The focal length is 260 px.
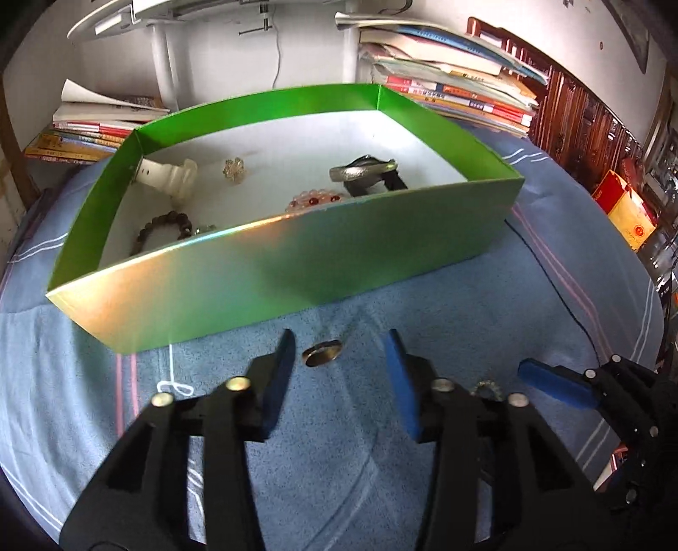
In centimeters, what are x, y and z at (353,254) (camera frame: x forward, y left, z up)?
(12.1, -0.7, 0.7)

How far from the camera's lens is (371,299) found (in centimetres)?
15.6

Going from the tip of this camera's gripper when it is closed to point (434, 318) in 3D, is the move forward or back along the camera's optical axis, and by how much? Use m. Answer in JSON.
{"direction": "forward", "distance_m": 0.019}

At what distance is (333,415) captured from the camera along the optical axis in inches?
4.53

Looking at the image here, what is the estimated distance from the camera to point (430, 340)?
0.141 meters

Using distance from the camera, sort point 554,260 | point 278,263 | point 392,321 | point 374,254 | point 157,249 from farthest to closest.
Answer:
point 554,260 → point 392,321 → point 374,254 → point 278,263 → point 157,249

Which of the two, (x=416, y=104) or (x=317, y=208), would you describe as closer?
(x=317, y=208)

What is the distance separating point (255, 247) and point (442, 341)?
11.5 centimetres

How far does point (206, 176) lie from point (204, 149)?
0.098 feet

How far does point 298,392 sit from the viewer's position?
4.79 inches

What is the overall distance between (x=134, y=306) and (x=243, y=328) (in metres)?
0.064

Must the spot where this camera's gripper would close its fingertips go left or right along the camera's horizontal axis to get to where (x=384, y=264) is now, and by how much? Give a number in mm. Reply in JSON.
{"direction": "right", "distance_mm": 25}

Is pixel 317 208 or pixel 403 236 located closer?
pixel 317 208

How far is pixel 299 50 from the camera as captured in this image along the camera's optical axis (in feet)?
1.249

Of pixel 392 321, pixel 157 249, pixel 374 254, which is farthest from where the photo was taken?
pixel 392 321

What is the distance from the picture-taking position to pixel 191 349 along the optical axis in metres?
0.129

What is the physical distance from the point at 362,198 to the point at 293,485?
13.4 cm

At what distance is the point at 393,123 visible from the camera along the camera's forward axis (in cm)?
24.4

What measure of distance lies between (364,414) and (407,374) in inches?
1.87

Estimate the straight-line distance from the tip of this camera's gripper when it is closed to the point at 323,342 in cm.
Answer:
1.2

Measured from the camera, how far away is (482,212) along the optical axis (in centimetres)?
13.5

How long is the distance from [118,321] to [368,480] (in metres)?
0.145

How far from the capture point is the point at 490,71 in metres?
0.263

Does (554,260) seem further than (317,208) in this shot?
Yes

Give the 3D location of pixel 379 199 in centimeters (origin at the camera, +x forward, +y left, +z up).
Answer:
(9.9, -1.6, 2.7)

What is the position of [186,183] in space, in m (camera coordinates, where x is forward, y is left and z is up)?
(0.179, 0.124, 0.070)

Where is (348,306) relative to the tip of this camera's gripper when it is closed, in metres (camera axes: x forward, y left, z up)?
(0.022, -0.006, 0.013)
